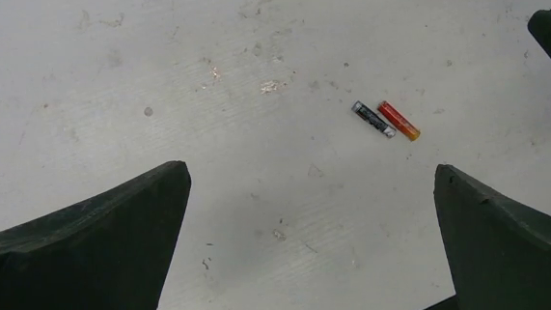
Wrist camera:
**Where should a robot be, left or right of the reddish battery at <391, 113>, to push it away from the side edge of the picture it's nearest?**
right

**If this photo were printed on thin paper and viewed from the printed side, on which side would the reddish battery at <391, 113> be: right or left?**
right

